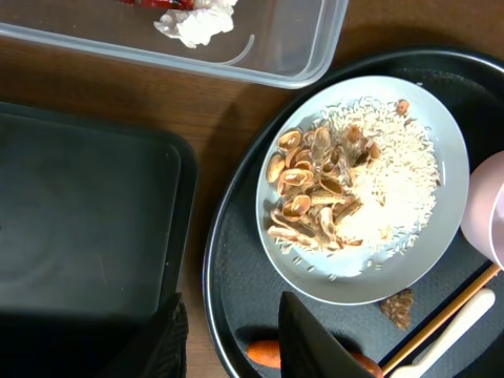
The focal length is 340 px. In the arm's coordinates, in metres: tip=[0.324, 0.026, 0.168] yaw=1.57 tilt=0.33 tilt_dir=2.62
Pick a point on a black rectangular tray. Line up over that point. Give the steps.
Black rectangular tray: pixel (47, 194)
Spot straight below the gripper: (196, 195)
Gap right in the image: about -0.108 m
Gap up in the image: about 0.002 m
Image right, in the arm's axes = (cos(yaw), sin(yaw)) = (cos(1.57), sin(1.57)) = (0.001, 1.000)
Image up, in the arm's axes = (-sin(yaw), cos(yaw)) = (-1.000, 0.001)
Move = gap right * image right + gap up * image up = -0.108 * (0.001, 1.000) + 0.002 * (-1.000, 0.001) = (-0.002, -0.108) m
New position = tip + move = (0.324, 0.026) + (-0.002, -0.108) = (0.322, -0.082) m
Length of the move = sqrt((-0.002)^2 + (-0.108)^2) = 0.108 m
Lined up to begin with (within 0.02 m)? 0.108 >= 0.02, so no
